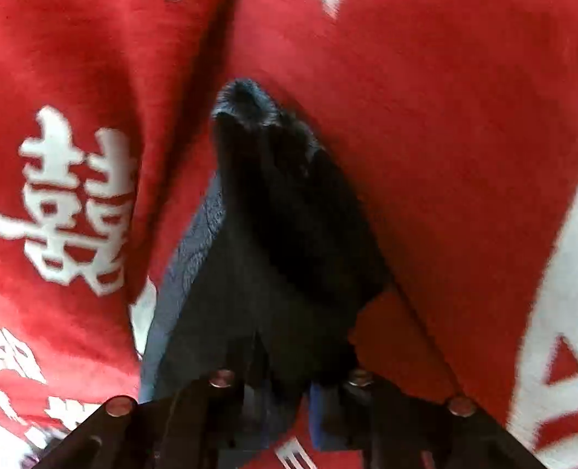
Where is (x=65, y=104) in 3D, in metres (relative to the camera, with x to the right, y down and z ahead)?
(-0.176, -0.102, 0.208)

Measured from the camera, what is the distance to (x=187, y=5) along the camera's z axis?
0.165 m

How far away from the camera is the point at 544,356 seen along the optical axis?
8.8cm

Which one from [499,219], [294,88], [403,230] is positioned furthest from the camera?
[294,88]

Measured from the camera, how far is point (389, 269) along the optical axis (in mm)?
136

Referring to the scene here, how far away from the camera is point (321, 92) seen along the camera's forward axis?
15.5 centimetres

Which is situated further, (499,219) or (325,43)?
(325,43)

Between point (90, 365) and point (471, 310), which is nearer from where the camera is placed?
point (471, 310)

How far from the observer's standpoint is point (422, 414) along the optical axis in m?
0.073

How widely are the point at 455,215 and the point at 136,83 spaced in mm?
224

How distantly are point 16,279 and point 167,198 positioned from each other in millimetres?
227

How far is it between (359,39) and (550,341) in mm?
145

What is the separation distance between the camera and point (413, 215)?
0.418 feet

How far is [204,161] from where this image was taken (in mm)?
259

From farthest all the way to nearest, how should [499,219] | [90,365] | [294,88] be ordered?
[90,365] → [294,88] → [499,219]

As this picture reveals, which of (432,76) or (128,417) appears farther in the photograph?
(432,76)

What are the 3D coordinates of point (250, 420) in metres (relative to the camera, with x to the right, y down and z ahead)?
(-0.010, 0.049, 0.078)

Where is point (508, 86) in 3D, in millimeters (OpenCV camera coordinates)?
(70, -47, 83)

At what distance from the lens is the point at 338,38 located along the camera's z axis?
0.139 m

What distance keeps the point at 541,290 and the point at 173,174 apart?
27.7cm

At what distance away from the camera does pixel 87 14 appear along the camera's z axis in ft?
0.535

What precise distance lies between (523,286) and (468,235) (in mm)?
28

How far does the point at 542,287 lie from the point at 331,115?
11.8 centimetres
